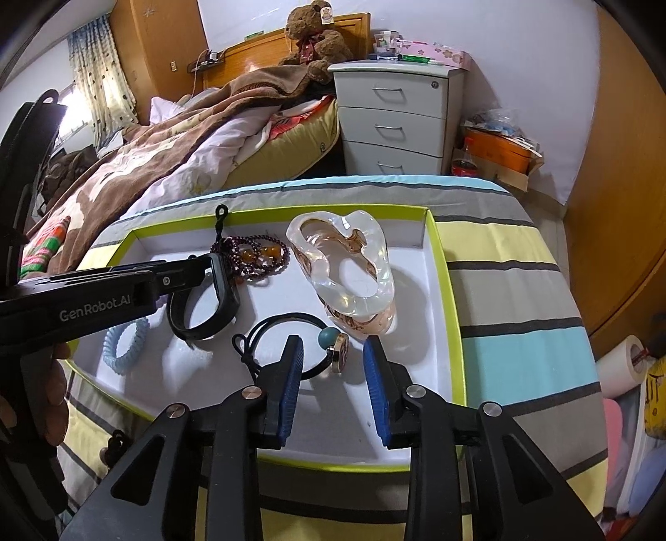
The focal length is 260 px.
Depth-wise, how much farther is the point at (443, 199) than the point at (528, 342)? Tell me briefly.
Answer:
by 4 inches
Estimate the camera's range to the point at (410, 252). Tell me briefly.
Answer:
Maybe 7 inches.
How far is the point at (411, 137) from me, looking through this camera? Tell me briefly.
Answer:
29 inches or so.
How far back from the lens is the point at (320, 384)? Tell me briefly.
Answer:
5 inches, roughly.
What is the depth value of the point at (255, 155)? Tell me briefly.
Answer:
26 inches.
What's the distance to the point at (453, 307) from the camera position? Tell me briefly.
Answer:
About 4 inches from the camera.
